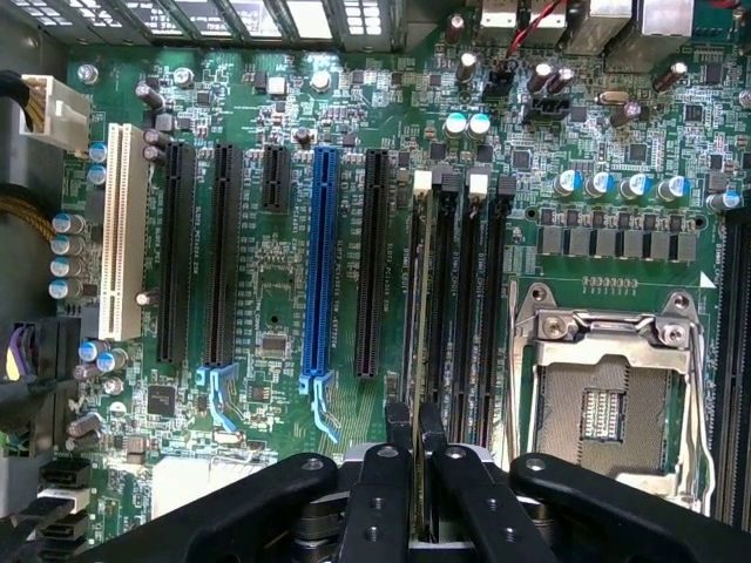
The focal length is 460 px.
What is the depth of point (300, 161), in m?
0.190
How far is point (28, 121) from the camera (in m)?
0.167
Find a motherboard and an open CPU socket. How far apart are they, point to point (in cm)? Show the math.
Motherboard: pixel (293, 106), depth ≈ 19.0 cm
Open CPU socket: pixel (604, 399), depth ≈ 18.2 cm
Gap across the image ≈ 17.2 cm
Depth gap = 19.0 − 18.2 = 0.8 cm
Straight-line distance = √(gap across the image² + depth gap²) = √(17.2² + 0.8²) = 17.2 cm
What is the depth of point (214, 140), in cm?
19.2
